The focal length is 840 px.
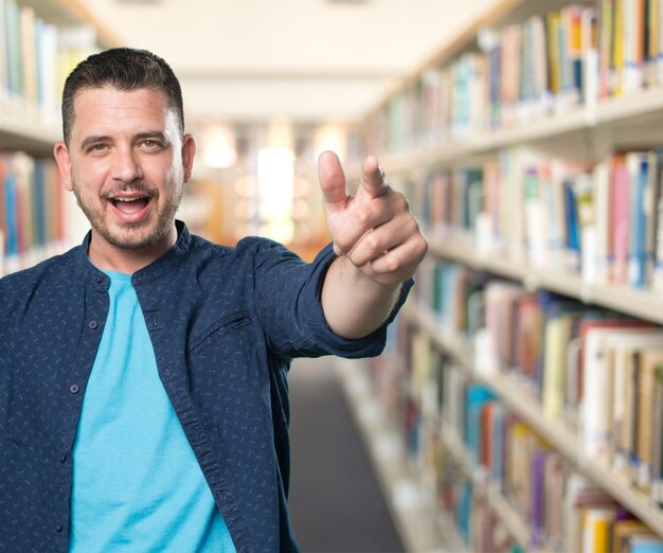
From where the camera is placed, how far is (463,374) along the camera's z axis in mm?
3588

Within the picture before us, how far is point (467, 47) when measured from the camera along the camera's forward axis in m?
3.61

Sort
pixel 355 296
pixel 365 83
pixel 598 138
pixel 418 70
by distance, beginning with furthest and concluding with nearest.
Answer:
1. pixel 365 83
2. pixel 418 70
3. pixel 598 138
4. pixel 355 296

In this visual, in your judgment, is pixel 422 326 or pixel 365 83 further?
pixel 365 83

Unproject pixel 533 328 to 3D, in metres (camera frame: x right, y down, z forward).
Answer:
(0.62, 0.16, 2.59)

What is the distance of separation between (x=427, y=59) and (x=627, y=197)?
244cm

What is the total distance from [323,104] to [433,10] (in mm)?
2919

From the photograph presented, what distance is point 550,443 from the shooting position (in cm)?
259

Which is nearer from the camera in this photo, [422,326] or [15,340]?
[15,340]

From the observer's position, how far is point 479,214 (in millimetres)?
3252

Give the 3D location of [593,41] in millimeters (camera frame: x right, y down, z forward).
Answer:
(689, -616, 2197)

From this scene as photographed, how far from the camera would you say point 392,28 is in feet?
26.3

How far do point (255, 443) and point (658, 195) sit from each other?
108 cm

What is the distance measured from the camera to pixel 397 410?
5316mm

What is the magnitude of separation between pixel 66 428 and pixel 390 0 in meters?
7.15

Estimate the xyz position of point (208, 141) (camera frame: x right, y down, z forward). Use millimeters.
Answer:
(-1999, -2187, 13547)

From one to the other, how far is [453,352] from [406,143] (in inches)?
76.3

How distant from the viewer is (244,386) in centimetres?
129

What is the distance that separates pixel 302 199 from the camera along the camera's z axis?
1534cm

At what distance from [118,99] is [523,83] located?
1705mm

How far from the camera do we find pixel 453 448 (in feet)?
11.7

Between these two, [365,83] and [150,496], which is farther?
[365,83]

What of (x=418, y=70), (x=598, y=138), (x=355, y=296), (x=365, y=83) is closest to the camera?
(x=355, y=296)
